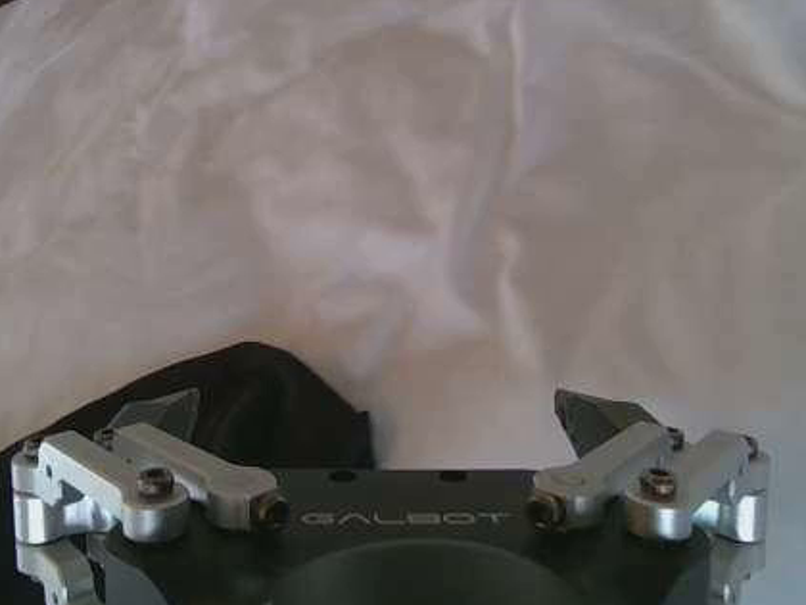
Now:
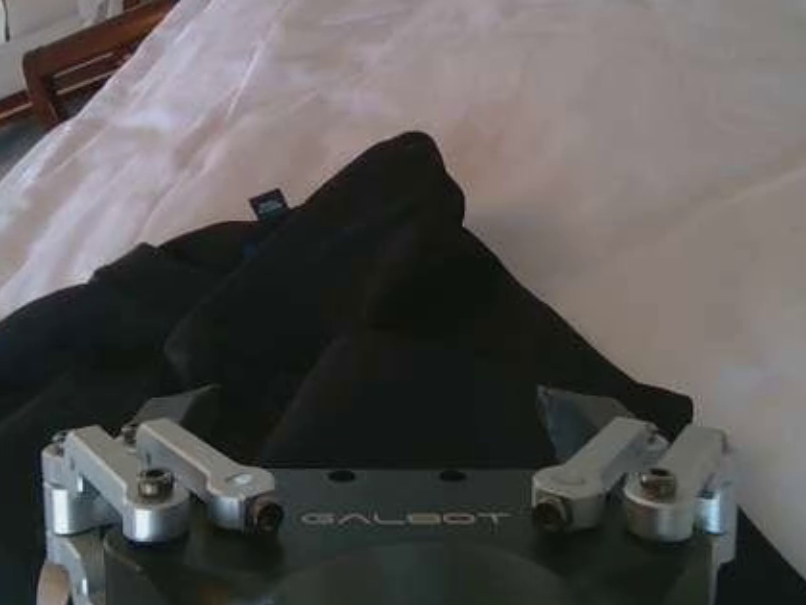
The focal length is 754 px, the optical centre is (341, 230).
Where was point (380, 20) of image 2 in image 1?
out of view
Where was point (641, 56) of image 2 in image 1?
[127, 299]
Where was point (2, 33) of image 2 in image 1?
out of view
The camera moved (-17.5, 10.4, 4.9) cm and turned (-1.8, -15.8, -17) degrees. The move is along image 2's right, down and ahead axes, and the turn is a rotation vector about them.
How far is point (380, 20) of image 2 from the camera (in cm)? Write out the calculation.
Same point in image 1: out of view, so can't triangulate
Depth ≈ 65.9 cm
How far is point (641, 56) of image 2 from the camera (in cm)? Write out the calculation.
Same point in image 1: (127, 299)
Lens distortion: small
Without the rotation = (127, 299) rotated by (1.8, 15.8, 17) degrees = (331, 240)
Shift in x = 331 − 641 = -310 px
Pixels from centre = 331 − 341 = -10 px
Depth = (focal length × move right − pixels from centre × move ahead) / shift = (754 × (-17.5) − (-10) × 4.9) / (-310) = (-13195 − (-49)) / (-310) = -13146 / (-310) = 42.4 cm
